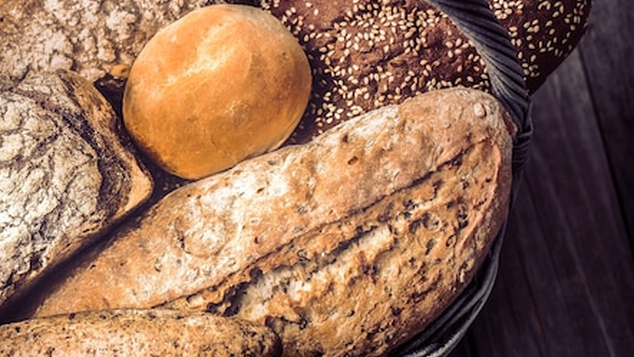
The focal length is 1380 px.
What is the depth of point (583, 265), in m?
0.766
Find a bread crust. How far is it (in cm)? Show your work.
Position in the image: (319, 235)
Endpoints: (30, 313), (508, 175)
Span in the image = sqrt((508 - 30)^2 + (313 - 175)^2) = 498 px
Real span: about 21.2 cm
Depth = focal length * real span / span in the image = 1380 * 21.2 / 498 = 58.7 cm
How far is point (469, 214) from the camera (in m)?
0.593
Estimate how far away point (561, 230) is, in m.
0.772
